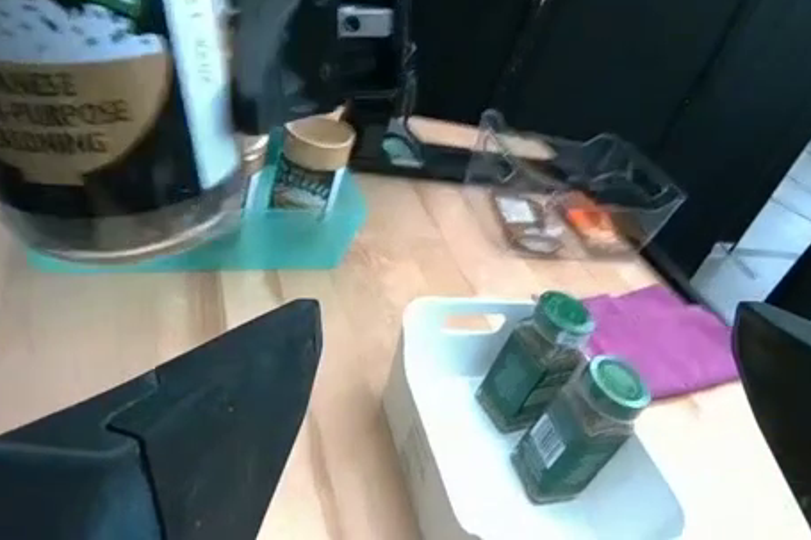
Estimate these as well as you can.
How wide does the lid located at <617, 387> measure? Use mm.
40
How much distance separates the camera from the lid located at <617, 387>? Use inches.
14
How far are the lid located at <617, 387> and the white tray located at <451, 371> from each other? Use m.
0.15
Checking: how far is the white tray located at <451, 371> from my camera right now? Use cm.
46
